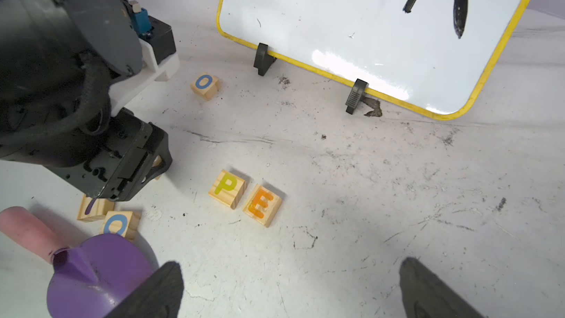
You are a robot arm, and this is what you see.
(1) How far forward, along the gripper's axis, is the purple trowel @ (100,270) from the tips of the jaws, in millimeters? Just the number.
Solution: 78
(2) How far forward, along the gripper's axis, is the block @ (227,189) from the tips of the jaws, in millimeters? Just the number.
Solution: 136
(3) How far forward, along the gripper's axis, is the whiteboard @ (331,22) from the tips of the jaws, in millimeters? Just the number.
Solution: 248
